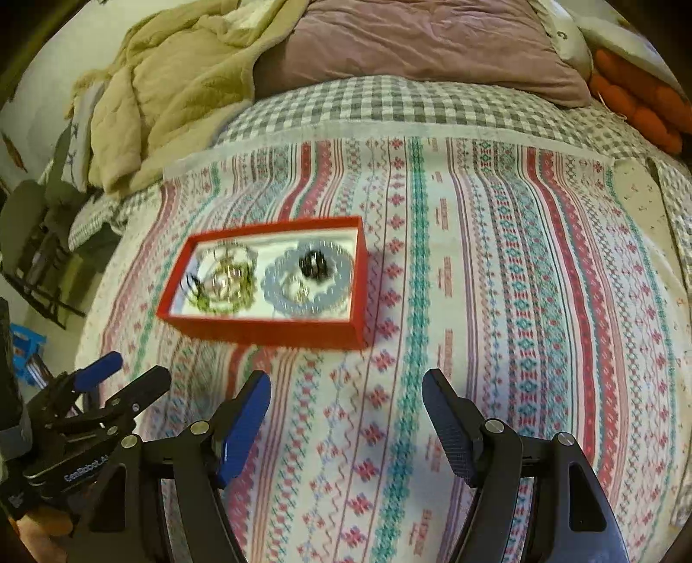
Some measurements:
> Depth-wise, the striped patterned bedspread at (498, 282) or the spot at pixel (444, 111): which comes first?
striped patterned bedspread at (498, 282)
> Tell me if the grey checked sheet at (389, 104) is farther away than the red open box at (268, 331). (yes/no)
Yes
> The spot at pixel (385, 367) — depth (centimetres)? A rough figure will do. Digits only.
20
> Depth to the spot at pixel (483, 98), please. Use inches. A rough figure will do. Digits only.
12
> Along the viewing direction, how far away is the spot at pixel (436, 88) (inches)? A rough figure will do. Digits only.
13
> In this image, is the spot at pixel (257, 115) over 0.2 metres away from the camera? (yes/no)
Yes
